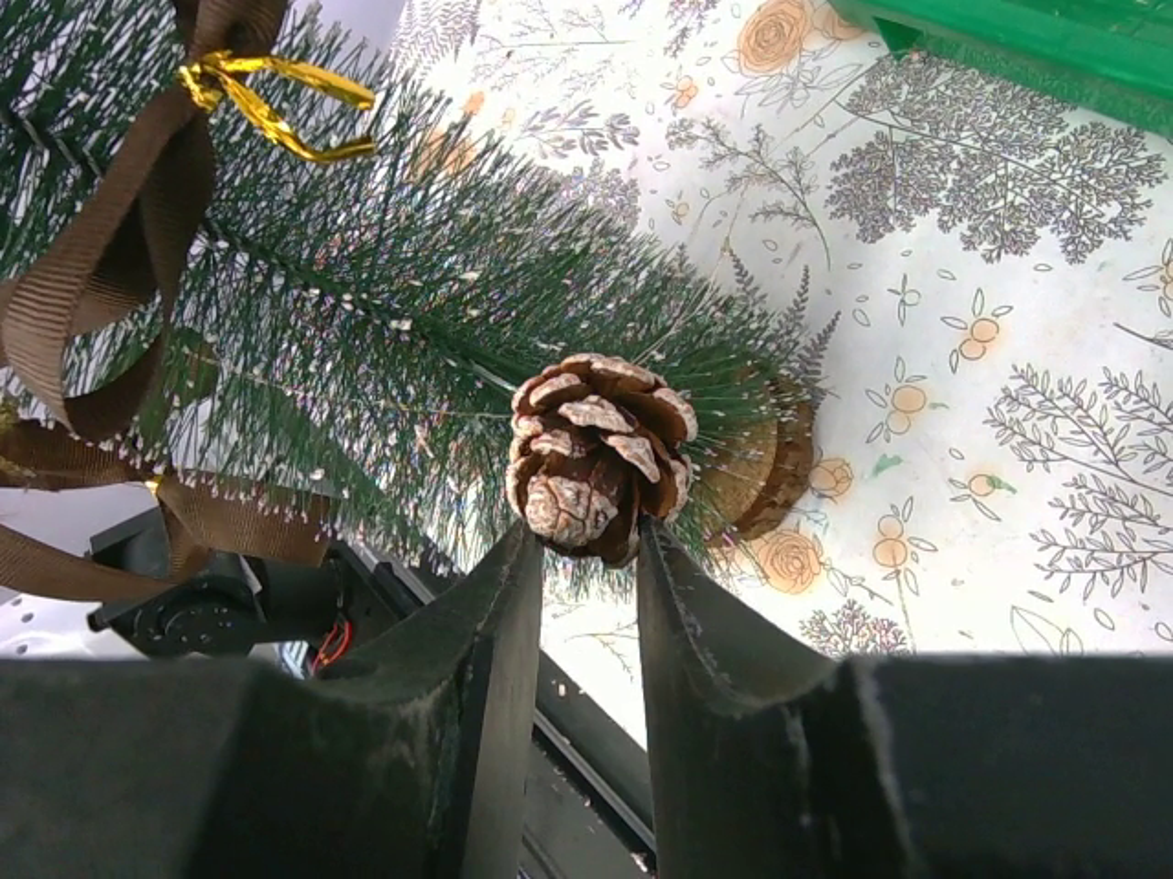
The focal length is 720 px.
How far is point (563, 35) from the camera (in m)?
0.450
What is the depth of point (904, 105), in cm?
30.1
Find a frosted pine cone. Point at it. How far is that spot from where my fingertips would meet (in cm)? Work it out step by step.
Where the fingertips would meet: pixel (585, 541), depth: about 14.9 cm
Frosted pine cone: pixel (596, 455), depth: about 13.2 cm
Forward = object depth - fingertip depth = 13.2 - 14.9 = -1.7 cm
Right of the fingertips: about 0.2 cm
Down from the fingertips: about -1.8 cm
Total distance = sqrt(forward^2 + right^2 + down^2) = sqrt((-1.7)^2 + 0.2^2 + (-1.8)^2) = 2.5 cm
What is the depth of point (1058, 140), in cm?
26.1
